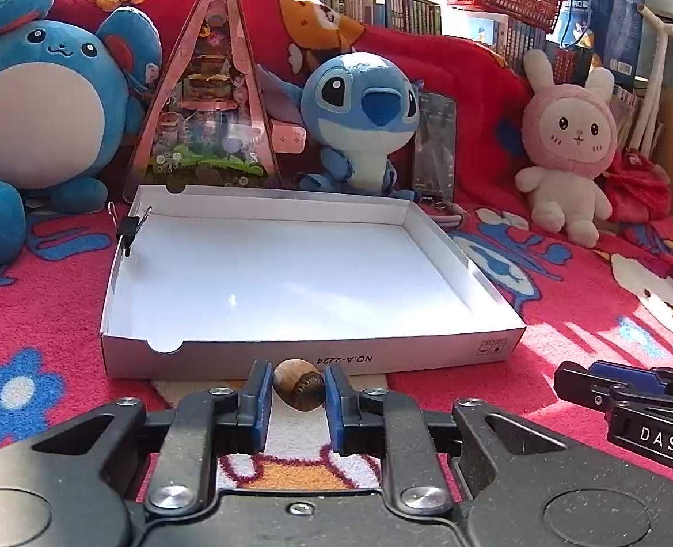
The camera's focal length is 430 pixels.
How far is the surface at 434,158 from me, looking through this camera? Use meters. Leave out the unit.
0.594
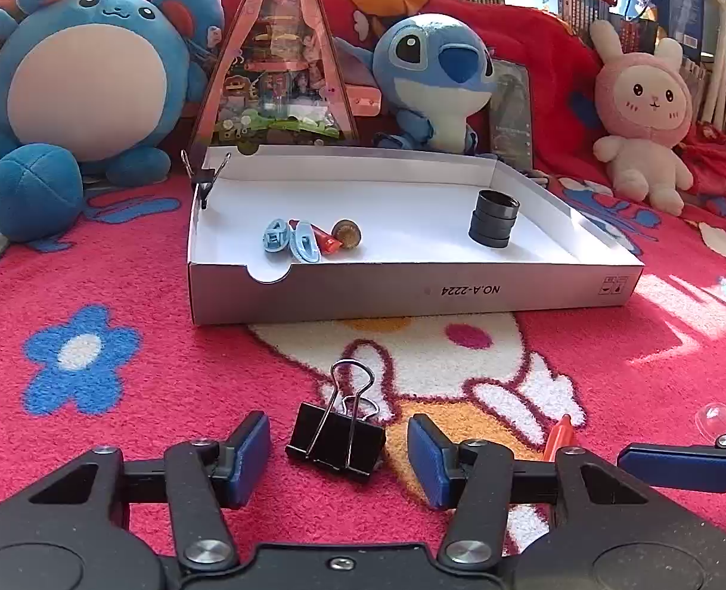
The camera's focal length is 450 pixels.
How far is the surface at 269,57 from me, looking through this camera? Use meters. Leave out the unit.
0.389
